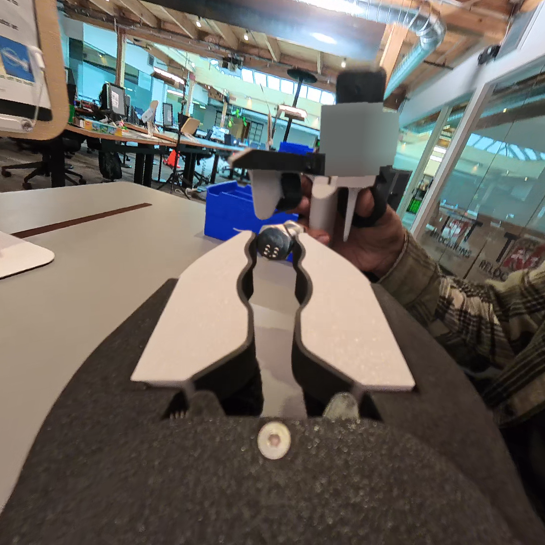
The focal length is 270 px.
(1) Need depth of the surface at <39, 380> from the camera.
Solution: 211 mm.
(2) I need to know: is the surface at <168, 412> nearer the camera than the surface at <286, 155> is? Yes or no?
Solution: Yes.
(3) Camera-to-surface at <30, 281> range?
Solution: 305 mm.
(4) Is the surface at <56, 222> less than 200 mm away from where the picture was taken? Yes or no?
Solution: No.
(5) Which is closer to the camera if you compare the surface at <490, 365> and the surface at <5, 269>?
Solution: The surface at <5, 269>.
